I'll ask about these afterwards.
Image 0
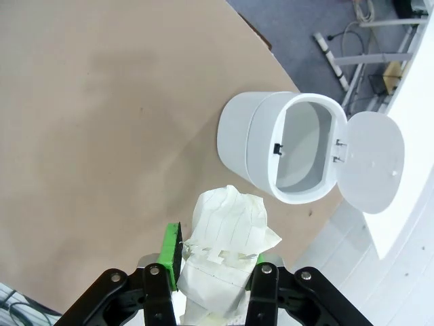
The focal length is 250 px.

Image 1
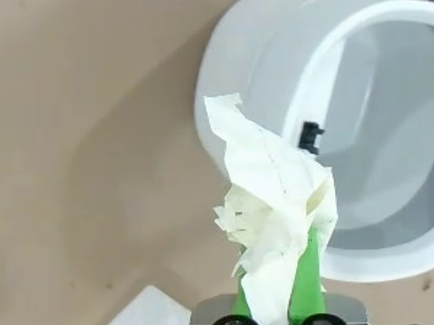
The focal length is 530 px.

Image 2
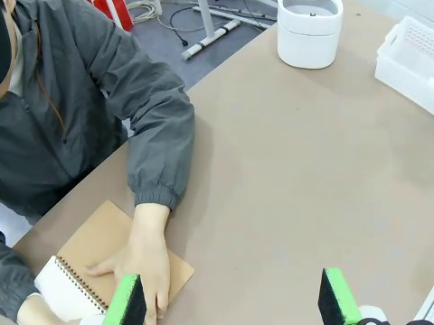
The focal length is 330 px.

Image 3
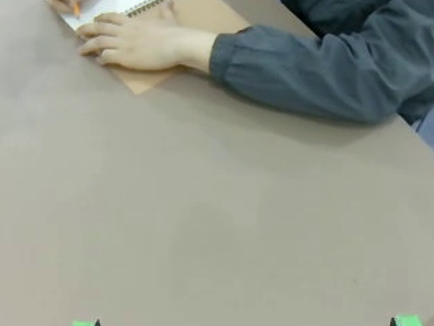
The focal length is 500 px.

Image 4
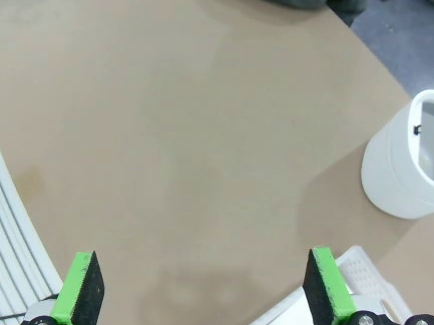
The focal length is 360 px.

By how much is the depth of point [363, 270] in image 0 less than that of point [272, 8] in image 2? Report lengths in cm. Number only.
110.8
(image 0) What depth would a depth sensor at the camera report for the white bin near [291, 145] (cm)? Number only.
38.5
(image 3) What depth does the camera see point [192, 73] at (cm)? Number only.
67.2
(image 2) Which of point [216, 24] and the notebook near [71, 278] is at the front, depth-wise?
notebook near [71, 278]
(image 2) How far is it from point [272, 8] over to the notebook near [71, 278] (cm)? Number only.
237.8
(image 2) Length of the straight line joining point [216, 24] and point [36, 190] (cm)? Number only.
198.5
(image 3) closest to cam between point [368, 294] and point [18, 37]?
point [368, 294]
